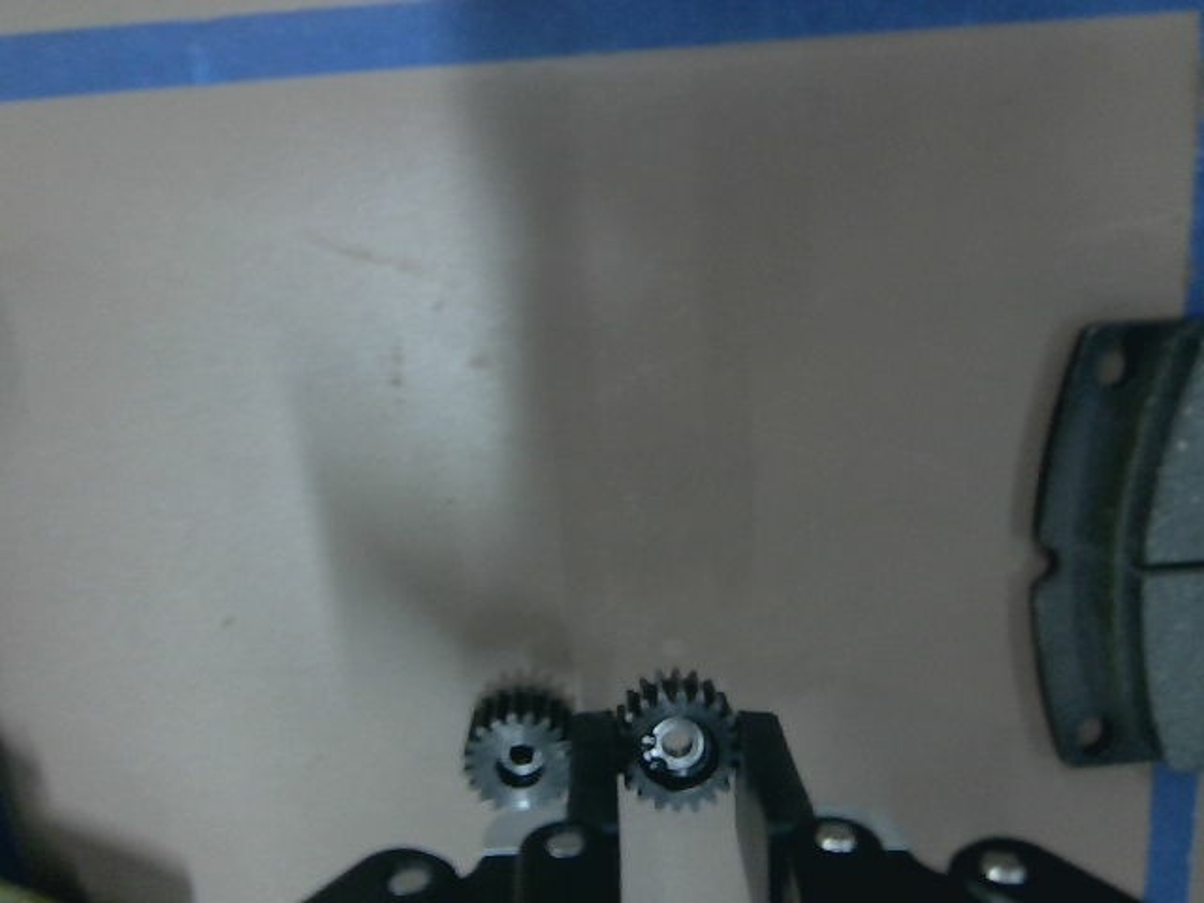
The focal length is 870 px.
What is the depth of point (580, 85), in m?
0.14
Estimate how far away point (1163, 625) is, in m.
0.16
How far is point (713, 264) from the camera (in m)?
0.15
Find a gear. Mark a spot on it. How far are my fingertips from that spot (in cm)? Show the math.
Where the fingertips would meet: pixel (674, 767), depth ≈ 16.0 cm
Gear: pixel (680, 723), depth ≈ 14.8 cm
Forward = object depth - fingertip depth = 14.8 - 16.0 = -1.2 cm
Right of the fingertips ≈ 0.0 cm
Down from the fingertips ≈ -1.2 cm
Total distance = √(forward² + right² + down²) = √((-1.2)² + 0.0² + (-1.2)²) = 1.7 cm
